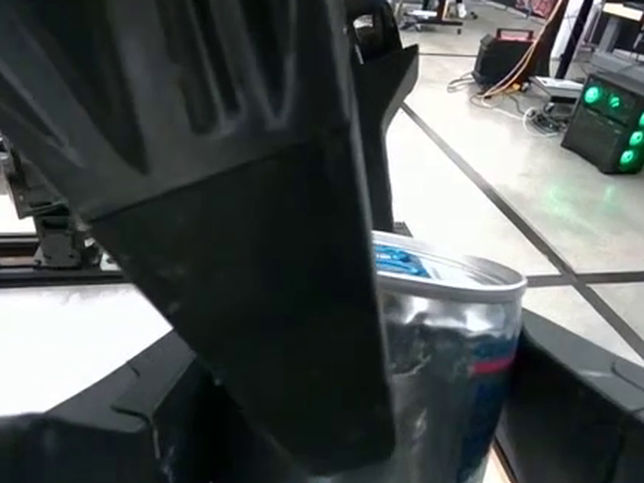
Relative to the camera, the spot at pixel (x=522, y=55) sits at a depth of 365 cm.
The spot at pixel (x=568, y=266) lies at roughly 199 cm from the camera.
distance from the spot at pixel (x=522, y=55) to the spot at pixel (x=568, y=266) is roughly 228 cm
